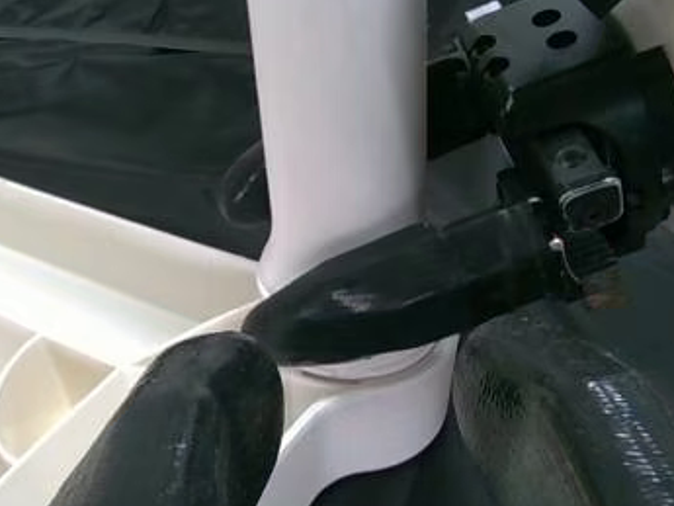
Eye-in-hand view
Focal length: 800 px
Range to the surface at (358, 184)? about 0.178 m
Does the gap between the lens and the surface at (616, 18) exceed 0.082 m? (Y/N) Y
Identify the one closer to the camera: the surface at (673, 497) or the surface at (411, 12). the surface at (673, 497)
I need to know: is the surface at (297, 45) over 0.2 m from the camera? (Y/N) N
